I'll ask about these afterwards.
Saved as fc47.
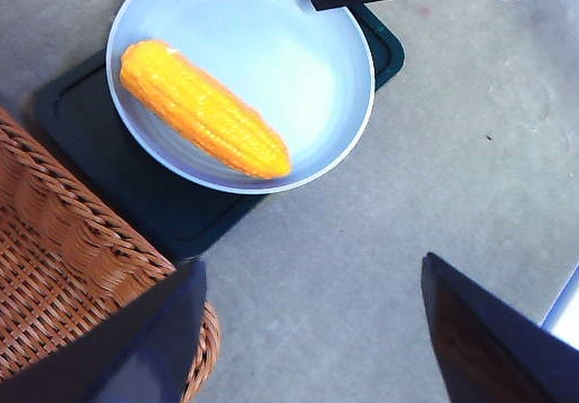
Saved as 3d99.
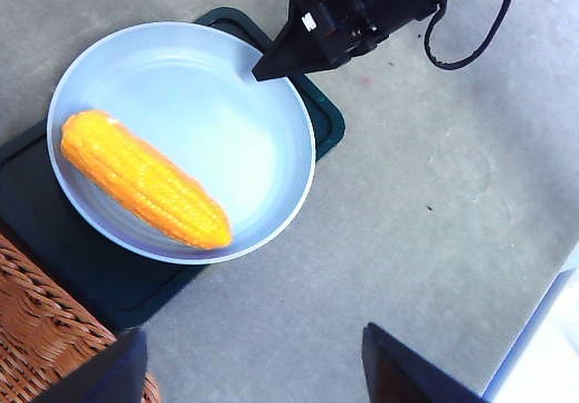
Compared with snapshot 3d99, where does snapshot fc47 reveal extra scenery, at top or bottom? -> Bottom.
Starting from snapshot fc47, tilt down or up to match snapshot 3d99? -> Up.
